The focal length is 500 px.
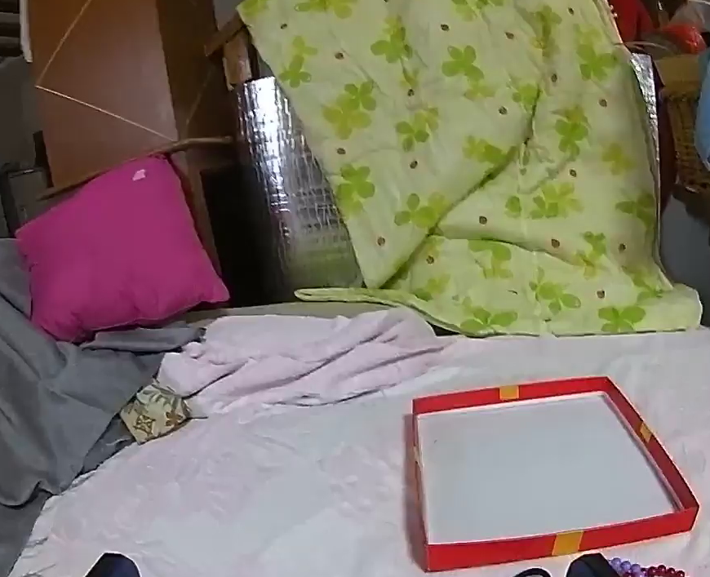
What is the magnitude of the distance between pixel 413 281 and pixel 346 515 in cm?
70.7

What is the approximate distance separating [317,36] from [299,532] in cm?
106.3

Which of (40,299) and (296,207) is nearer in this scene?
(40,299)

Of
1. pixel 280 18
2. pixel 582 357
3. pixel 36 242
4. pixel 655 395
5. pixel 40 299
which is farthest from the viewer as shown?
pixel 280 18

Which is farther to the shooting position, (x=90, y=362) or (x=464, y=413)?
(x=90, y=362)

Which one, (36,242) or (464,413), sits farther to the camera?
(36,242)

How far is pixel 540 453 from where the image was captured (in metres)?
0.504

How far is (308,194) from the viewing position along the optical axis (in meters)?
1.244

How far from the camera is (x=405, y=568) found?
38.5 cm

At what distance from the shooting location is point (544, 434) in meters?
0.535

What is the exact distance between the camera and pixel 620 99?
0.992m

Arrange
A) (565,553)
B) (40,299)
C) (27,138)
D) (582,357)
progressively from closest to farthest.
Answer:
(565,553), (582,357), (40,299), (27,138)

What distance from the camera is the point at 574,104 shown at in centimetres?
101.9

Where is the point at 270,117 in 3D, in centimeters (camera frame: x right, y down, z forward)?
(-20.5, -43.8, 120.2)

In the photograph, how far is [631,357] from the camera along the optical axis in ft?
2.368

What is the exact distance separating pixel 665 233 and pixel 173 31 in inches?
50.13

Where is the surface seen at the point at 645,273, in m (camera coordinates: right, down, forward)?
(0.642, -0.067, 0.991)

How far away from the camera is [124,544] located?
462 millimetres

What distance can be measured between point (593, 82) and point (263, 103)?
30.69 inches

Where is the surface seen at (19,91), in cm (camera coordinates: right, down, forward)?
(-325.2, -222.6, 396.1)

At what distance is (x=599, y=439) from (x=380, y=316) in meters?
0.403

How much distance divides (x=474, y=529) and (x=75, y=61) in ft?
4.130

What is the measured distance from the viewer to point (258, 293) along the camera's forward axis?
1.276 m
